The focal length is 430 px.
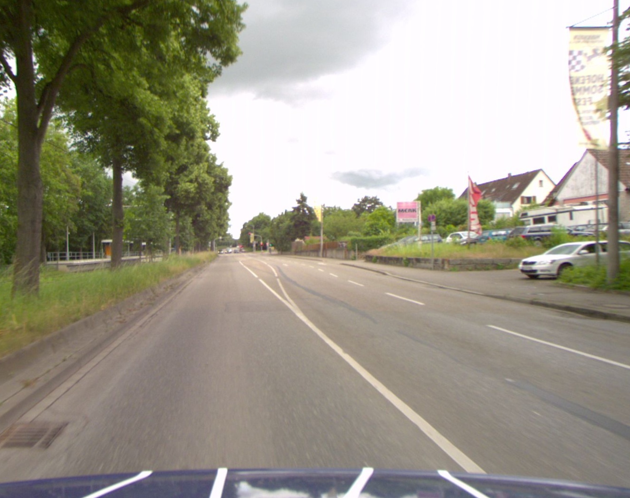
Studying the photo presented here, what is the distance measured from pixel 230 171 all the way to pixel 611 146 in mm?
23947

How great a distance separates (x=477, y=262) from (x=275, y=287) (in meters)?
13.2

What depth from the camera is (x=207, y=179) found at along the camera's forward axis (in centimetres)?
2919

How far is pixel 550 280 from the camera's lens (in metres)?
19.7

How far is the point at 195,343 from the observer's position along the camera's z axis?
7585mm

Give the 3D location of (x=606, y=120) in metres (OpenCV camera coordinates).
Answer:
(8.33, -3.80, 15.09)

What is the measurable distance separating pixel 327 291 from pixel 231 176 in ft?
64.3

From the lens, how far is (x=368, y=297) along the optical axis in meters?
14.1

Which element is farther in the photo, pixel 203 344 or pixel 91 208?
pixel 91 208

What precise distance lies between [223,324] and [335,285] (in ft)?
32.1

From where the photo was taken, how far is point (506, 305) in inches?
521

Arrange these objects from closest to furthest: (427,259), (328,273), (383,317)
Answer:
(383,317) → (328,273) → (427,259)

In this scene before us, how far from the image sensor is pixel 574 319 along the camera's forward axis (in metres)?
11.3

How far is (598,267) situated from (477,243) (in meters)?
12.2

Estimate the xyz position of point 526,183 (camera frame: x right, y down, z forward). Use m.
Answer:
(32.38, -10.48, 78.55)

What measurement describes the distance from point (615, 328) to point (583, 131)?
795cm

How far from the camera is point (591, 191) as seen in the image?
135 feet

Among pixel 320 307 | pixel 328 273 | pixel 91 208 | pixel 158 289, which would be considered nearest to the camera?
pixel 320 307

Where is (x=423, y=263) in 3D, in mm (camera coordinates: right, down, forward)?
(6188, 895, 28462)

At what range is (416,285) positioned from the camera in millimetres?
19206

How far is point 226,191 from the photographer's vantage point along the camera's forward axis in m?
34.1

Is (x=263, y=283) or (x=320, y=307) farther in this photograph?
(x=263, y=283)

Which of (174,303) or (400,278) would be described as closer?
(174,303)
